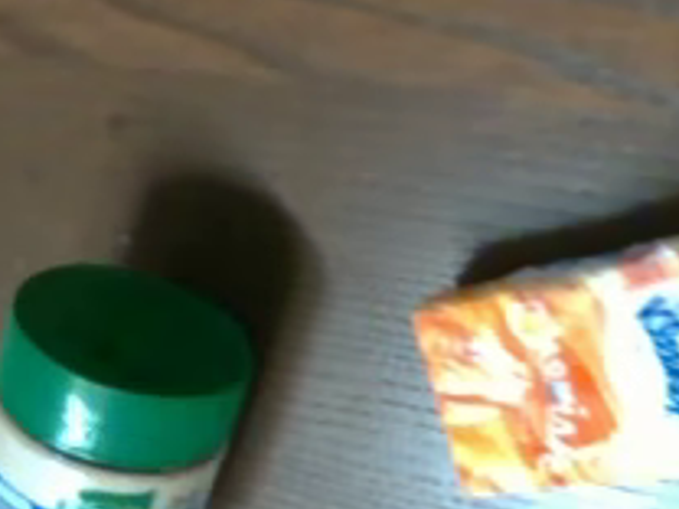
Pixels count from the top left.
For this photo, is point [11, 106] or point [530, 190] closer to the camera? point [530, 190]
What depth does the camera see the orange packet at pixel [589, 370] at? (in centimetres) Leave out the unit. 23.8
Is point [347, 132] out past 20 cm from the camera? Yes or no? Yes
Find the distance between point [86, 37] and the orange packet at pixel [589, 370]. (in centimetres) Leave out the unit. 17.9
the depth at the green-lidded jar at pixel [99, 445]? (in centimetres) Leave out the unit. 27.4
